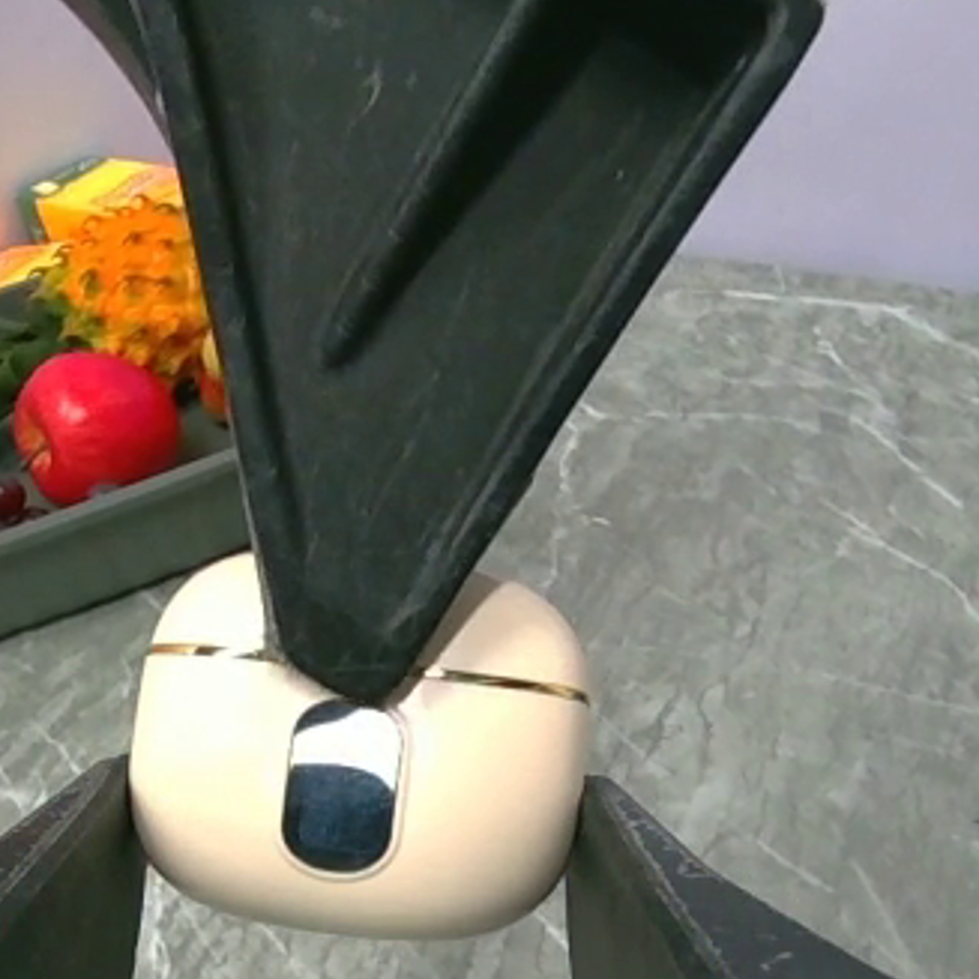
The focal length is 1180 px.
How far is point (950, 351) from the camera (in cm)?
59.8
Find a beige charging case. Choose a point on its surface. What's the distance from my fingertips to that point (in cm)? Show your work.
Where the fingertips would meet: pixel (365, 799), depth ≈ 14.9 cm
Beige charging case: pixel (291, 803), depth ≈ 12.8 cm
Ahead = object depth − fingertip depth = 12.8 − 14.9 = -2.1 cm
Right of the fingertips ≈ -0.7 cm
Down from the fingertips ≈ -0.2 cm
Total distance = √(ahead² + right² + down²) = √((-2.1)² + (-0.7)² + (-0.2)²) = 2.2 cm
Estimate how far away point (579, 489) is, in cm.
56.0
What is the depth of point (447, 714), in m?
0.13
